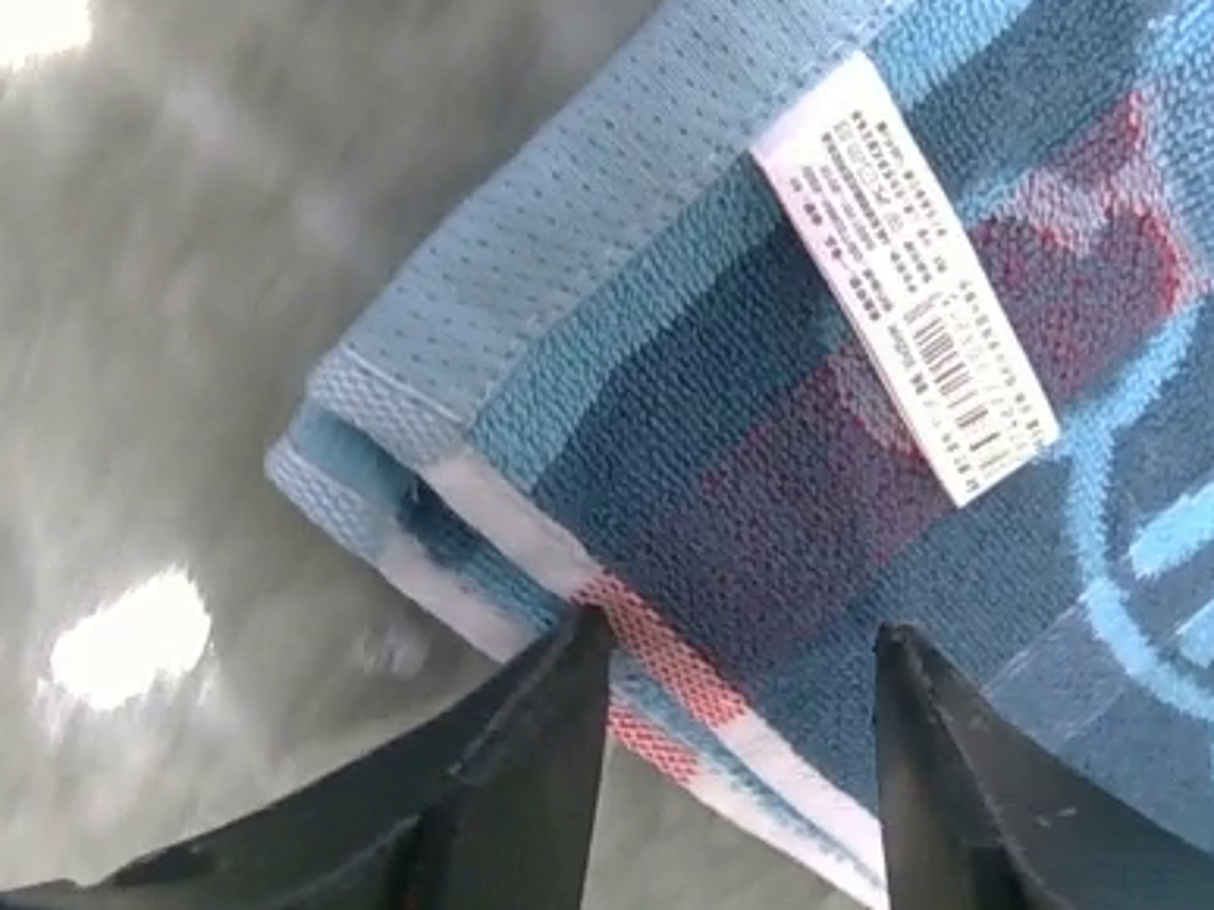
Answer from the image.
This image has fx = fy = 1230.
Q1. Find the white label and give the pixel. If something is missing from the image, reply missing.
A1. 908,274

